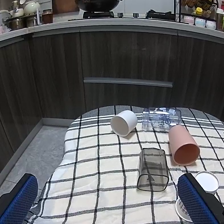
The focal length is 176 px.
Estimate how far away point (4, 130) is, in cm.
92.6
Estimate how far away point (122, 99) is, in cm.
119.7
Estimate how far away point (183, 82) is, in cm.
105.0
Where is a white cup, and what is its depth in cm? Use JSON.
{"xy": [124, 122], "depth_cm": 51.2}
